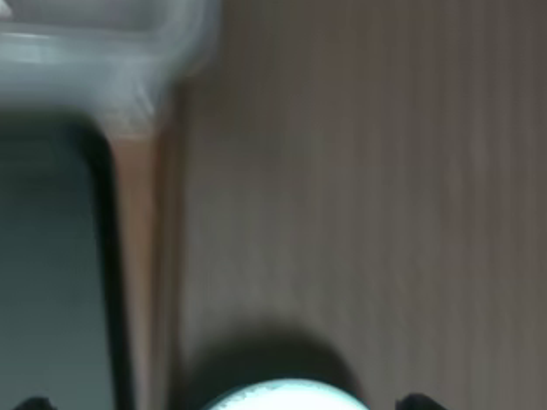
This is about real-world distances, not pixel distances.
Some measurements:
Kindly provide the distance between point (320, 51) and point (418, 25). The distance from point (320, 51) to point (418, 25) is 6.8 centimetres.
how far away is point (100, 163) from the camera in this shot The range from the camera to point (100, 163) is 28.0 centimetres.
depth from camera for point (320, 51) The depth of point (320, 51) is 33.3 centimetres.
Let me know the depth of point (418, 25). The distance from the camera to point (418, 25) is 35.7 centimetres.
